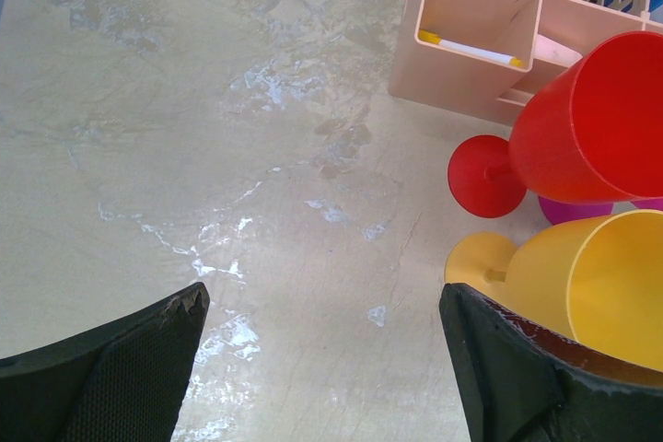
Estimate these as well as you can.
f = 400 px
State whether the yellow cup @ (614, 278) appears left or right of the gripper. Right.
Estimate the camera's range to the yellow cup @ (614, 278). Roughly 23.9 cm.
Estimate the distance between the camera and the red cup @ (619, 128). Roughly 23.3 cm.
